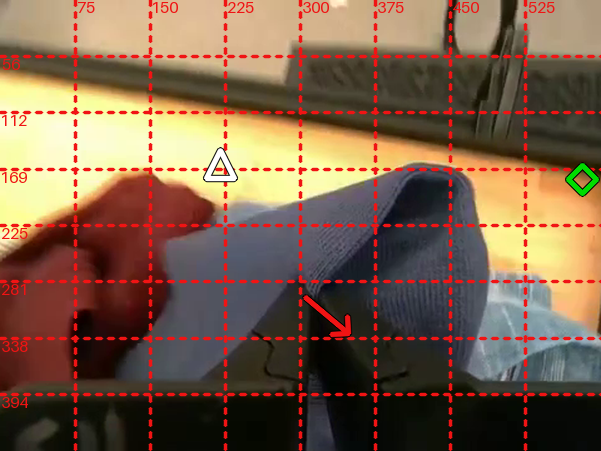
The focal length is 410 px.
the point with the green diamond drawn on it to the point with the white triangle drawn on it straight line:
0.236 m
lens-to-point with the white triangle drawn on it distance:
0.306 m
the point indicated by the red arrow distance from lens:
0.075 m
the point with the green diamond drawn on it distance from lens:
0.257 m
